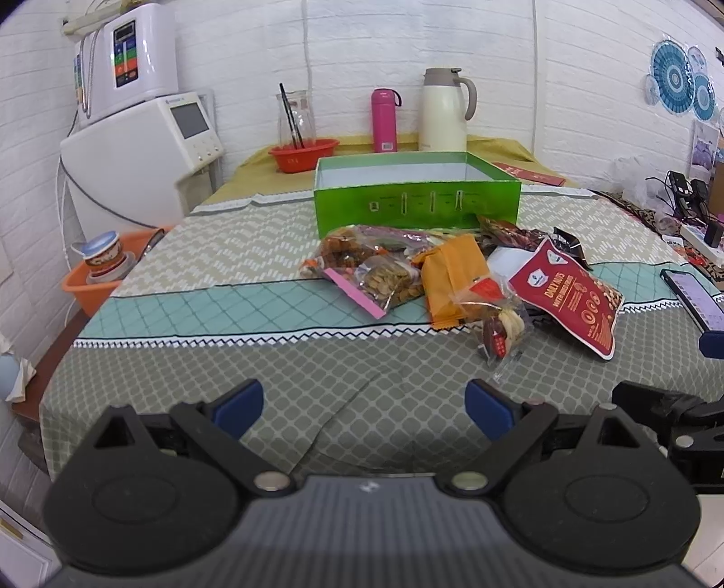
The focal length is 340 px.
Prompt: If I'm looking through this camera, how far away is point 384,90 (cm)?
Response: 75.3

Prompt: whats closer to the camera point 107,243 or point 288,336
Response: point 288,336

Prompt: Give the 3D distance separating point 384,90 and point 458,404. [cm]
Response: 82.1

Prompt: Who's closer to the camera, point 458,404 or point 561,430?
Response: point 561,430

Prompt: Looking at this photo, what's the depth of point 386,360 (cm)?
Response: 25.2

